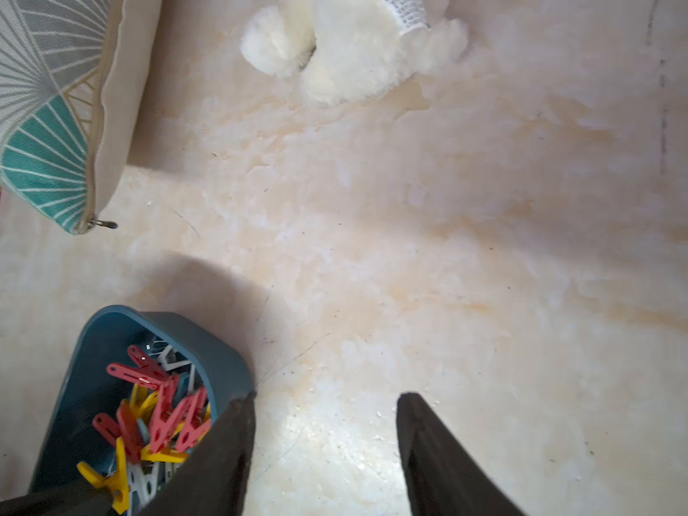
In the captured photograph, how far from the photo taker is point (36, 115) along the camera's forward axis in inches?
7.52

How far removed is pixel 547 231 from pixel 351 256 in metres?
0.140

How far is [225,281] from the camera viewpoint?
0.279 metres

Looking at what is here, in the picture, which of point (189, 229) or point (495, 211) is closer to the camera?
point (495, 211)

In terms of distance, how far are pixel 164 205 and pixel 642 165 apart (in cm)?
41.1

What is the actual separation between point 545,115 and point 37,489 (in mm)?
512

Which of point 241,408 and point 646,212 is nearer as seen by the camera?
point 241,408

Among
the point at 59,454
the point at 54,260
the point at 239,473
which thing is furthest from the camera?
the point at 54,260

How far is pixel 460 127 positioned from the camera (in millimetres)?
236

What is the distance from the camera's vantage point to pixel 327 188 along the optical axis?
260 mm

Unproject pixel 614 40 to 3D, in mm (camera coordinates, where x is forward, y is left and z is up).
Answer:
(216, -188, 142)

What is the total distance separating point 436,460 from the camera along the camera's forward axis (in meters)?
0.072

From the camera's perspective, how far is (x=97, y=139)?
0.220 meters

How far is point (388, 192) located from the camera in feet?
0.805

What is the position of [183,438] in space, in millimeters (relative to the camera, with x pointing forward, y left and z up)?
(246, 142, -149)

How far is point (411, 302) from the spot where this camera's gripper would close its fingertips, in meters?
0.149

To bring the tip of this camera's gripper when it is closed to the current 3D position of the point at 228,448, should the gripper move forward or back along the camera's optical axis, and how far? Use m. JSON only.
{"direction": "back", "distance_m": 0.021}

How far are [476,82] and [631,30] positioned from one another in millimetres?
97

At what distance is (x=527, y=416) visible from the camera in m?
0.207

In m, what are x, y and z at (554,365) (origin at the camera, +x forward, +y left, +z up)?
(0.206, -0.139, -0.067)

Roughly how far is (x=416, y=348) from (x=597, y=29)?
25.0 centimetres

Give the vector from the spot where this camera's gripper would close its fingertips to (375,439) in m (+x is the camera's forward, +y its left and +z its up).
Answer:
(0.135, -0.027, -0.082)

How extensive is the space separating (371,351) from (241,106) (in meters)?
0.260

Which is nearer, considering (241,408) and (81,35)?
(241,408)

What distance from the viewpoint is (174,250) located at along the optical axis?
0.299m

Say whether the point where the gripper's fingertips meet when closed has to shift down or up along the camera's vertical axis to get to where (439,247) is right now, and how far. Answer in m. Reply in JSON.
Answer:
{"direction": "up", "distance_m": 0.057}

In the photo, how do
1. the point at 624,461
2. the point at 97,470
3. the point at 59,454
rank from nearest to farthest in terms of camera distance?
1. the point at 624,461
2. the point at 59,454
3. the point at 97,470
